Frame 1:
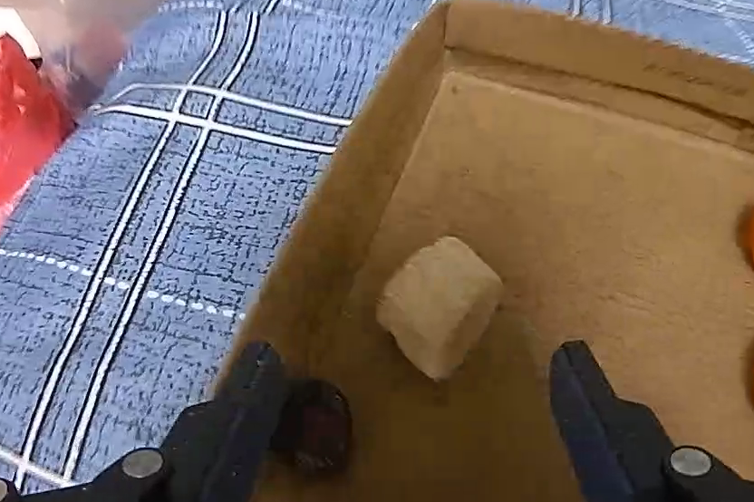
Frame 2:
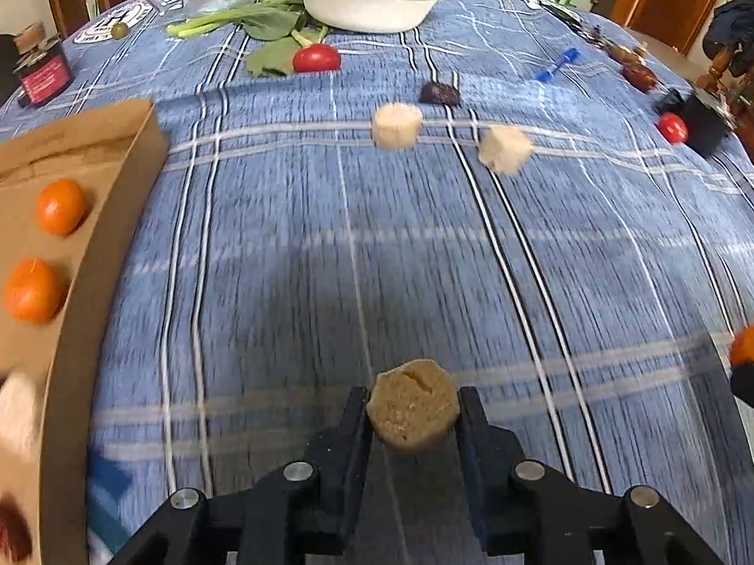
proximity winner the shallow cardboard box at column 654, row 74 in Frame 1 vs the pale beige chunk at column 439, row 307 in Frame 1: the pale beige chunk
